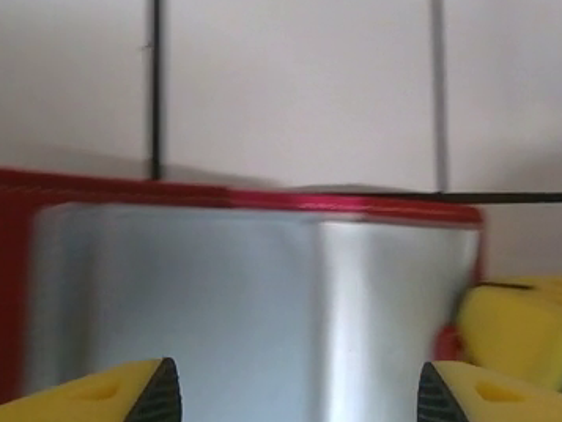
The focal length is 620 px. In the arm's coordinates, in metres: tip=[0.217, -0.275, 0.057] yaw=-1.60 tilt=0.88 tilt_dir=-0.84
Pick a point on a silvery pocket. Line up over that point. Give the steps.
Silvery pocket: pixel (262, 348)
Going straight down, the gripper lands at: (167, 349)
Gap right in the image ≈ 0.023 m
Gap up in the image ≈ -0.003 m
Image right, in the arm's axes = (cos(yaw), sin(yaw)) = (cos(-1.60), sin(-1.60)) = (-0.029, -1.000)
Image up, in the arm's axes = (-sin(yaw), cos(yaw)) = (1.000, -0.029)
Move = gap right × image right + gap up × image up = 0.023 × (-0.029, -1.000) + (-0.003) × (1.000, -0.029) = (-0.004, -0.023) m
Target = tip + move = (0.217, -0.275) + (-0.004, -0.023) = (0.213, -0.298) m
Distance to move = √((-0.004)² + (-0.023)²) = 0.023 m
Lined up before the move (within 0.02 m)? 0.023 ≥ 0.02, so no
